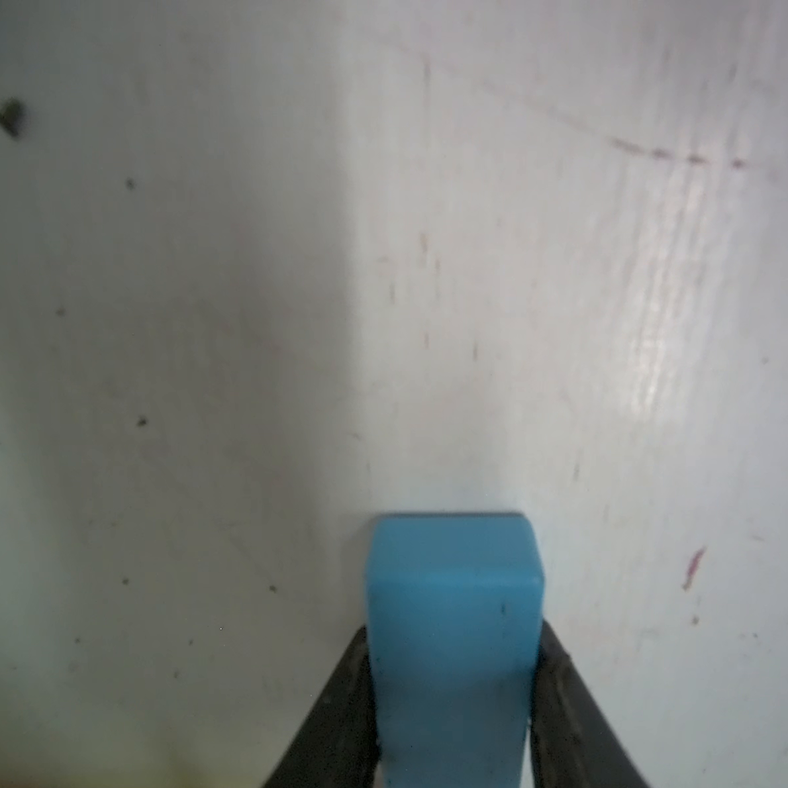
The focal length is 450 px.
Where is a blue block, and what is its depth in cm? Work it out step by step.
Location: (451, 569)
Edge pixels: (370, 654), (536, 654)
Size in pixels = 536 - 370 = 166 px
Physical size: about 2.8 cm
Depth = focal length * physical size / size in pixels = 450 * 2.8 / 166 = 7.6 cm
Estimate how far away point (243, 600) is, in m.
0.09
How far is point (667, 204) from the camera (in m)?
0.06
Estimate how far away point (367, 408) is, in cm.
7.3
